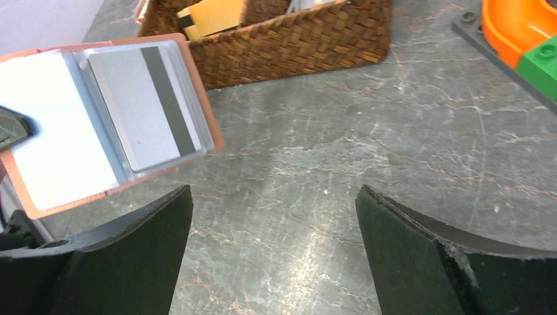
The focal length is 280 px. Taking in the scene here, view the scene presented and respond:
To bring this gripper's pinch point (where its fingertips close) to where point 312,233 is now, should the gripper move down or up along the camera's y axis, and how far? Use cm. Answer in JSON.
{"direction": "down", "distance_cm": 4.7}

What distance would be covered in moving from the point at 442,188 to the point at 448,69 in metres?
0.097

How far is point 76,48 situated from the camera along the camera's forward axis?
189mm

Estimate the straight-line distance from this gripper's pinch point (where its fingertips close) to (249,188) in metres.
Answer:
0.135

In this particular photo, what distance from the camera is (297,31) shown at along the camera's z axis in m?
0.230

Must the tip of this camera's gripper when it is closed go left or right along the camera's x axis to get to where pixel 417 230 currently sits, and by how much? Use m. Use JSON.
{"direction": "right", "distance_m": 0.045}

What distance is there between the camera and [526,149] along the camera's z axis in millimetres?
186

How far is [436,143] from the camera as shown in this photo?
0.213 metres

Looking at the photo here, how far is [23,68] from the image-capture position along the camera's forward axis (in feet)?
0.573

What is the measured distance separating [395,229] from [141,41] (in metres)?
0.215

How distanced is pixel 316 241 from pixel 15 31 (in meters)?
0.728

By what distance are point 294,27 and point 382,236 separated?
0.179 meters

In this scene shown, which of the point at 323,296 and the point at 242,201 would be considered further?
the point at 242,201

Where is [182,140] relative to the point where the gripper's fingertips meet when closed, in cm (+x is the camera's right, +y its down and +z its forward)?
(-7.2, -3.1, 7.2)

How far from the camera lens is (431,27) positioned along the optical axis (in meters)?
0.242

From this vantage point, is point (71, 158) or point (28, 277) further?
point (71, 158)

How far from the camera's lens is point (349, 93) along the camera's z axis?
260 millimetres

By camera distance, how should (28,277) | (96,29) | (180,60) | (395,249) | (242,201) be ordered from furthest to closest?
(96,29) > (242,201) > (180,60) > (395,249) > (28,277)

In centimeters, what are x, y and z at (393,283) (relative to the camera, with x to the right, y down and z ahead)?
(4.2, 4.5, 10.2)

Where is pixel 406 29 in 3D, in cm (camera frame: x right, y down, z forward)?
(11.5, -11.5, 25.2)

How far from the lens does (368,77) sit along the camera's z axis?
25.6cm

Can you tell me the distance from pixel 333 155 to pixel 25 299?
22.1cm

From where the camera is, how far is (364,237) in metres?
0.135

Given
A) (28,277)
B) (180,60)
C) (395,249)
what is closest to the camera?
(28,277)

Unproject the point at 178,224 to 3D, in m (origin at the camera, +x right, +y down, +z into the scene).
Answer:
(-0.044, 0.029, 0.126)

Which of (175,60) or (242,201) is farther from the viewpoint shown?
(242,201)

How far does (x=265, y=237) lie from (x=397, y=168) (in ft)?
0.420
